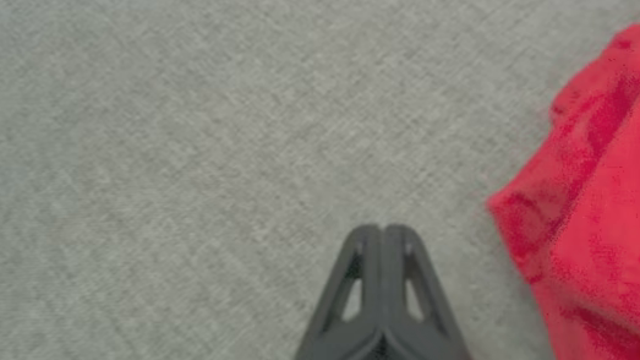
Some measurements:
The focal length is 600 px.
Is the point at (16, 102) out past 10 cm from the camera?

Yes.

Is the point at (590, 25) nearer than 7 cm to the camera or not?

No.

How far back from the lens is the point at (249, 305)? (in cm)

14.0 cm.

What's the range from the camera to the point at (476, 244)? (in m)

0.134 m.

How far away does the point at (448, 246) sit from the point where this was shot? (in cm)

13.5 cm.

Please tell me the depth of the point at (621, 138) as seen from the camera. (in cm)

8.8 cm.

